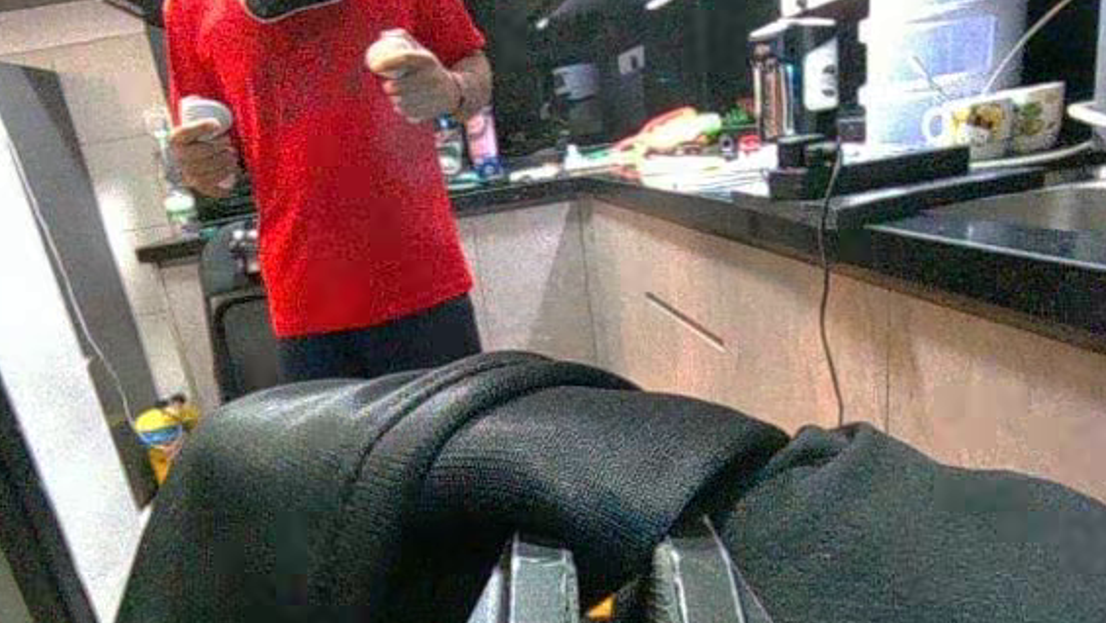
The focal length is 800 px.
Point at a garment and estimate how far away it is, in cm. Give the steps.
Position in the image: (374, 271)
Edges: (323, 8), (323, 332)
Size in pixels = 332 - 8 = 324 px
Physical size: about 43.0 cm
Distance from the camera = focal length * physical size / size in pixels = 800 * 43.0 / 324 = 106.2 cm
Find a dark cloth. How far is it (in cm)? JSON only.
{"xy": [437, 337], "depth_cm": 122.0}
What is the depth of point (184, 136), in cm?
95.3
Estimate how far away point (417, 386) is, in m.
0.113
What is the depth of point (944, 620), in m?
0.093
